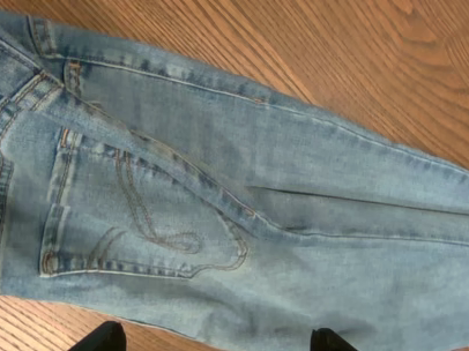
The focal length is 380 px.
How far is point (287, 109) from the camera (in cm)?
30.9
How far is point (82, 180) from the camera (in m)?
0.260
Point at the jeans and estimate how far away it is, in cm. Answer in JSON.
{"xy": [86, 173], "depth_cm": 26.0}
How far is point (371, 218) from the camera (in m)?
0.357
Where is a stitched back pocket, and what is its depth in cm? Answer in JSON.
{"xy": [129, 225], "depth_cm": 27.7}
